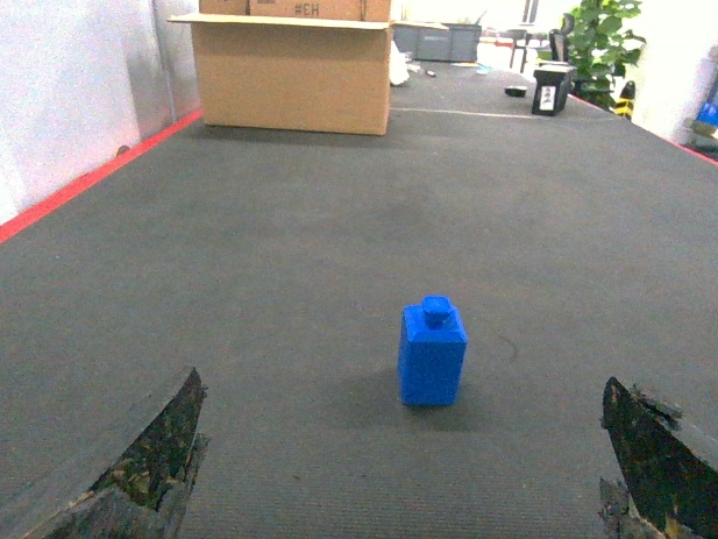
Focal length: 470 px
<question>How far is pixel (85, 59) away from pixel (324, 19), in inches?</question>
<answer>19.8 inches</answer>
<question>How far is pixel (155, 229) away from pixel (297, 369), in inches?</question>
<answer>14.6 inches</answer>
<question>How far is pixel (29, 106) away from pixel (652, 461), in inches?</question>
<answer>35.8 inches</answer>
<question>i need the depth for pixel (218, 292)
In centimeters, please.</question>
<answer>52.9 centimeters</answer>
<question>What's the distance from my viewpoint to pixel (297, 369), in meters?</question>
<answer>0.421 meters</answer>
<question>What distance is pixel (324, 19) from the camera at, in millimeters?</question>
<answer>1080 millimeters</answer>
